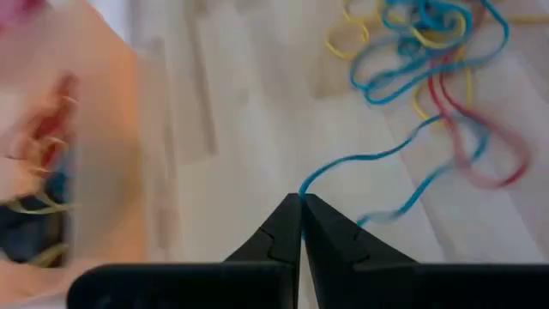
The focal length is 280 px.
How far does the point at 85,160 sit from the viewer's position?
0.196 metres

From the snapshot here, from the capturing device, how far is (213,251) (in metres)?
0.209

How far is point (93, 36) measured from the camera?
0.811 feet

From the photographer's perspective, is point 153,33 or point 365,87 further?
point 153,33

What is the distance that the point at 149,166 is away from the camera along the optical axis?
9.90 inches

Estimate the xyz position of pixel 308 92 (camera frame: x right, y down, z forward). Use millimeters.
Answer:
(25, -52, 223)

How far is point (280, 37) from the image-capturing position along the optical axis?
24.7 cm

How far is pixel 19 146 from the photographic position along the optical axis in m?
0.314

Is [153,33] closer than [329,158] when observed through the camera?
No

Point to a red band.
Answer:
[489, 167]

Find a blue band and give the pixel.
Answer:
[377, 154]

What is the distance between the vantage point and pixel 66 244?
0.235 m

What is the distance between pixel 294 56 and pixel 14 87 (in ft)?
1.091

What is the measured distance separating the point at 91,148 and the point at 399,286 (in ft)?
0.749

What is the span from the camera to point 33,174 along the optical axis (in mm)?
295

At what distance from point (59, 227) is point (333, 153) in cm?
24.1

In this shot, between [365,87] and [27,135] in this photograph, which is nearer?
[365,87]

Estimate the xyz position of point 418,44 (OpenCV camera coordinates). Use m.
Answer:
(0.104, -0.084, 0.204)

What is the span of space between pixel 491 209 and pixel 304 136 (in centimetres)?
12.6
